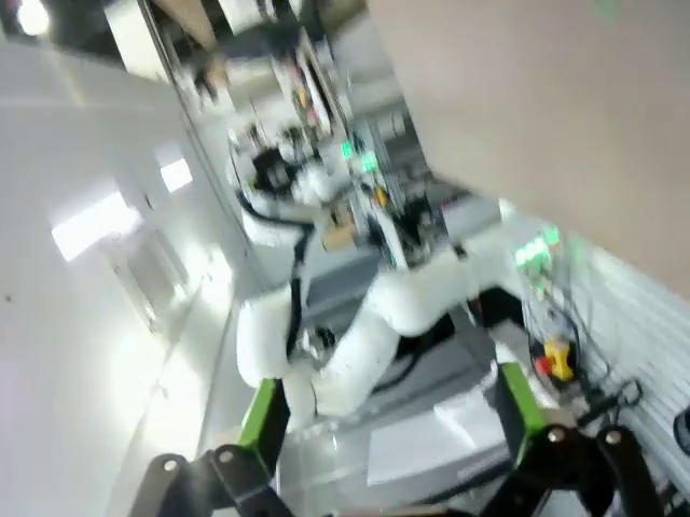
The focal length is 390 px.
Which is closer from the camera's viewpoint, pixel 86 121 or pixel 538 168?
pixel 538 168

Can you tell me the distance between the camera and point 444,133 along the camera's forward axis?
2.370 feet

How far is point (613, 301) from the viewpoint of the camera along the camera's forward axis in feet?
1.642

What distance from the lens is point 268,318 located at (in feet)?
2.406

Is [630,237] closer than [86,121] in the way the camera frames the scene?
Yes

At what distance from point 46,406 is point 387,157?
7.537 ft

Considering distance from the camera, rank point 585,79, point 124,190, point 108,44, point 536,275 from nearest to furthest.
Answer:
point 585,79, point 536,275, point 124,190, point 108,44

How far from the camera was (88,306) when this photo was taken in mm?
1951

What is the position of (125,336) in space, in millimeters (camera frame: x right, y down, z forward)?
(-1308, 406, 2152)

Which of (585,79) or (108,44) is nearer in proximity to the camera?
(585,79)

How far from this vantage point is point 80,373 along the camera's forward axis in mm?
1672

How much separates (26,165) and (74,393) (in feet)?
4.563

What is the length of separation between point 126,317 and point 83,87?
6.755ft

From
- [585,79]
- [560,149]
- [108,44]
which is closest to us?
[585,79]

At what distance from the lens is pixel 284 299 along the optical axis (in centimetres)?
76.0

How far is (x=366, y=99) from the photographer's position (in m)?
3.050

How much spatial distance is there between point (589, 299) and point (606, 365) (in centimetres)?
12.6

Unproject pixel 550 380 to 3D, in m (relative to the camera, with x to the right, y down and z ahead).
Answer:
(0.483, 0.252, 0.785)

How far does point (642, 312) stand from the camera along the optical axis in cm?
43.2

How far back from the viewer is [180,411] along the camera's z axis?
2278 mm

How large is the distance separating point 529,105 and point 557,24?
5.06 inches

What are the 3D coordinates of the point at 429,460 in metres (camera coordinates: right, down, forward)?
(0.238, 0.497, 0.929)

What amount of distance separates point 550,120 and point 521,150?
96 mm
